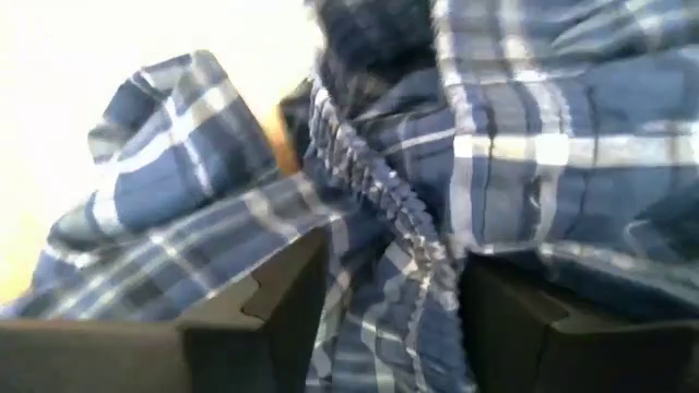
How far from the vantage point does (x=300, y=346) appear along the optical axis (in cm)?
8.5

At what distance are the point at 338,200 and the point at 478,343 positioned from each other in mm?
57

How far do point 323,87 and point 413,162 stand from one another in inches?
1.35

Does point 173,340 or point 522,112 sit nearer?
point 173,340

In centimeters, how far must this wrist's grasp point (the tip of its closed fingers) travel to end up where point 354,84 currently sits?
5.6

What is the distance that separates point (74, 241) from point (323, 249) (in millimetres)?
81

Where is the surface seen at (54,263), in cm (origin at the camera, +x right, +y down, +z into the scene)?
(-9.4, 2.1, 11.1)

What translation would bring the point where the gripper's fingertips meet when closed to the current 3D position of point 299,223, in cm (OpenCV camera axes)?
(-2.6, -1.0, 0.2)

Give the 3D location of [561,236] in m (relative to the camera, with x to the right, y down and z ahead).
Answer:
(0.047, 0.009, 0.078)

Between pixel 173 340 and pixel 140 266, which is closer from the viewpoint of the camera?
pixel 173 340

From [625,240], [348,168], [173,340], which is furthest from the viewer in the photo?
[348,168]

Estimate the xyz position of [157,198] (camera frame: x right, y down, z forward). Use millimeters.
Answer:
(-60, 0, 111)

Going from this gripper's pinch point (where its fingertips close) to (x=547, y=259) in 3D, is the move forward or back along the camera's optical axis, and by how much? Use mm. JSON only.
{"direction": "back", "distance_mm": 34}

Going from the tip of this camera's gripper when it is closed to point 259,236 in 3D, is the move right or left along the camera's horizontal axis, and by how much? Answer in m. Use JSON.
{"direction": "left", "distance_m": 0.038}

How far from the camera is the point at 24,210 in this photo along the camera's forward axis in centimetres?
11.9

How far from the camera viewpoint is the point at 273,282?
0.073m

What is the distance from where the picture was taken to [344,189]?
113mm

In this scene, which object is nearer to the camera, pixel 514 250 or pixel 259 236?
pixel 514 250

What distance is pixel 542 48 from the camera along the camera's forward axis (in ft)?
0.299

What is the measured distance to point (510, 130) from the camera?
0.079 m

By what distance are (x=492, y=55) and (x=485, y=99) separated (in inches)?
0.59

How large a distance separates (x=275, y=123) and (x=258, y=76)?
0.020 m

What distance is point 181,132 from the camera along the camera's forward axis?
0.112 meters

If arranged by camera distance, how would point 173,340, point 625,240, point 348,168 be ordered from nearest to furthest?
point 173,340
point 625,240
point 348,168

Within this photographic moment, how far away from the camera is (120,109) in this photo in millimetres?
116

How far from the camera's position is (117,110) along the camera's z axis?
116 mm

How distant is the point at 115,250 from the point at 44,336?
9.0 cm
